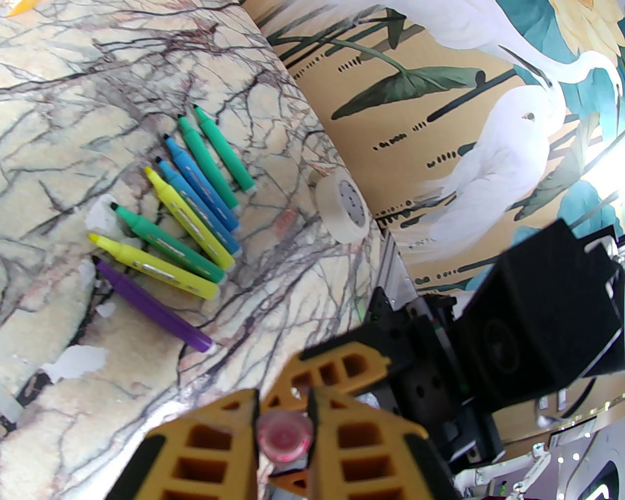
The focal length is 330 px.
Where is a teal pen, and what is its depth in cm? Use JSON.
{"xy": [192, 137], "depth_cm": 31.4}
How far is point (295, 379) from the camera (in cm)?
13.0
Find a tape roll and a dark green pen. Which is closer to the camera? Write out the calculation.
Tape roll: at (342, 205), depth ~ 48.7 cm
Dark green pen: at (148, 231), depth ~ 24.2 cm
Comparison: 24.2 < 48.7
Answer: dark green pen
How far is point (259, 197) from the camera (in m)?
0.39
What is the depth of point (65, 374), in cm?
16.2
